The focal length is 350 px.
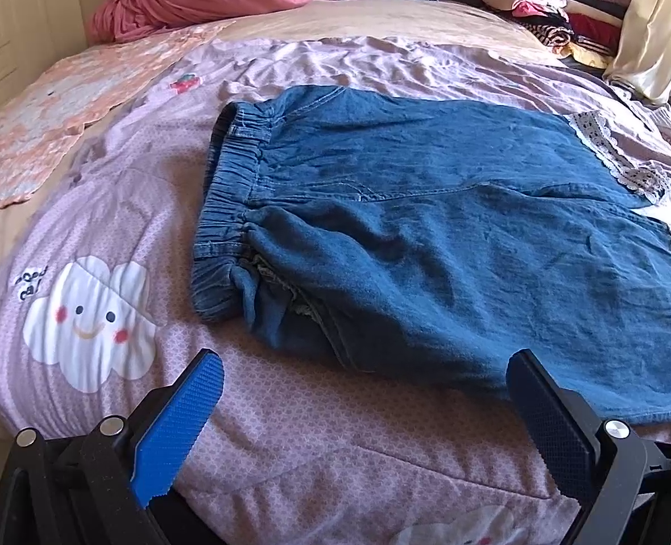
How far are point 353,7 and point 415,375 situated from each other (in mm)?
1329

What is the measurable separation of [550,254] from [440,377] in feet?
0.450

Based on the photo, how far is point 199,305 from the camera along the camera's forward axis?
197 millimetres

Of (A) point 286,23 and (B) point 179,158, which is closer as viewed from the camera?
(B) point 179,158

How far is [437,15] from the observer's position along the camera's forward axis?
3.275ft

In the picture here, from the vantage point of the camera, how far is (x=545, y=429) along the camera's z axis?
0.248 ft

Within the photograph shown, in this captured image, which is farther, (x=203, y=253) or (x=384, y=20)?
(x=384, y=20)

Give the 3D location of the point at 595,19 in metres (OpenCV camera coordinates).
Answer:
(1.252, -1.246, 1.007)

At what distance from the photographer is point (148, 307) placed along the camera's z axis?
8.49 inches

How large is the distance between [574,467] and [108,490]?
3.93 inches

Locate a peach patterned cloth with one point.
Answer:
[50, 124]

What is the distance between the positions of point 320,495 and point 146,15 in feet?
5.165

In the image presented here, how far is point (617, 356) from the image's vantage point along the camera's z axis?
17.5 centimetres

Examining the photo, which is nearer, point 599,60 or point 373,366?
point 373,366

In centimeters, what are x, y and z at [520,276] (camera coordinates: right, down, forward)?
(12.2, 0.3, 21.1)

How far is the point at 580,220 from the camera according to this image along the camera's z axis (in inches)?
9.34

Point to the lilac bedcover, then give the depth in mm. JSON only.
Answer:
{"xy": [306, 442], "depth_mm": 174}

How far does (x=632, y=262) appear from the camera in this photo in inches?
8.40

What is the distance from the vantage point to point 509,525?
0.490 feet
